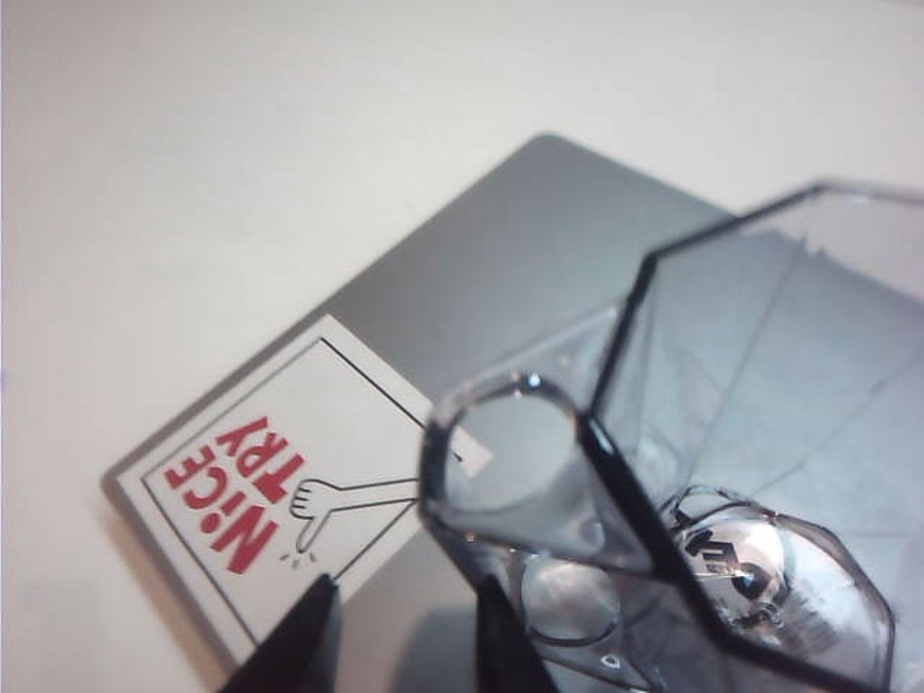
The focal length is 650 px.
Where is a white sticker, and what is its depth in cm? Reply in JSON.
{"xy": [283, 487], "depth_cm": 21.0}
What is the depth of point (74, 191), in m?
0.365
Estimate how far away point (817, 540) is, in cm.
17.5
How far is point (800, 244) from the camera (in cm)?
23.2
